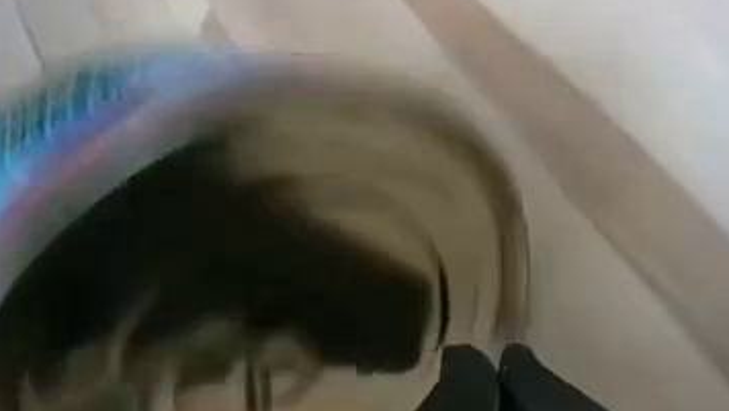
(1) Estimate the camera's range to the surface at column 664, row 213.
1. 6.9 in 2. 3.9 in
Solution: 2. 3.9 in
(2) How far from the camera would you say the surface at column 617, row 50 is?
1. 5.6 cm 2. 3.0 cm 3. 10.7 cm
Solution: 3. 10.7 cm
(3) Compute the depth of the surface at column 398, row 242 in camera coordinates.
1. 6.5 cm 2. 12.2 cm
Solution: 2. 12.2 cm
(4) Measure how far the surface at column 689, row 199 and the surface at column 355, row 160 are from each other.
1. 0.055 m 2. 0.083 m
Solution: 1. 0.055 m
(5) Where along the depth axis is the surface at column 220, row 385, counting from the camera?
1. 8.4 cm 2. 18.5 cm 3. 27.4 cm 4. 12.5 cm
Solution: 4. 12.5 cm
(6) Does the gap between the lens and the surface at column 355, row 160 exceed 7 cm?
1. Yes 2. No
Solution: 1. Yes
